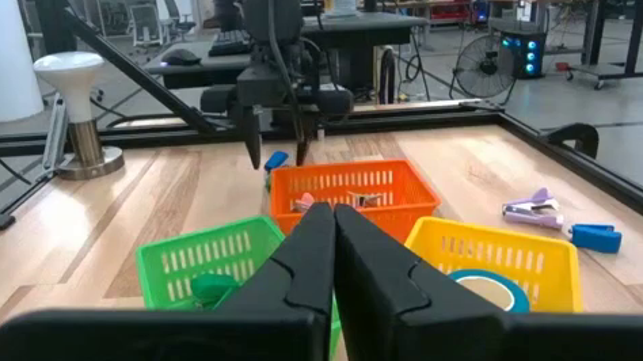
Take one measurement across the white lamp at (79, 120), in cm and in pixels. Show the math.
Actual size ≈ 17.8 cm
Edge pixels: (66, 54), (91, 176)
Size in the image = sqrt((91 - 66)^2 + (176 - 54)^2) = 125 px
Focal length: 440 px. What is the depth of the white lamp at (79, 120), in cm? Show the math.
Depth = focal length * actual size / size in the image = 440 * 17.8 / 125 = 62.7 cm
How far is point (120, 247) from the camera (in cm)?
46.2
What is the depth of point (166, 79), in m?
1.134
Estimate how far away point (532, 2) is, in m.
3.565
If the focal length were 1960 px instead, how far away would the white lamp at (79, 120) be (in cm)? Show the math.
Depth = focal length * actual size / size in the image = 1960 * 17.8 / 125 = 279.1 cm
